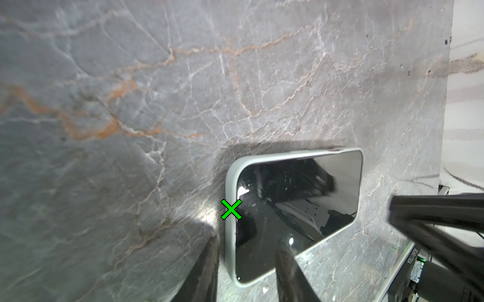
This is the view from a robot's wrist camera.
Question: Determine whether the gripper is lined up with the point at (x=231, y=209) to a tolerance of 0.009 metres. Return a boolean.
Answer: False

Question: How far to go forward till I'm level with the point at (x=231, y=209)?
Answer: 0.008 metres

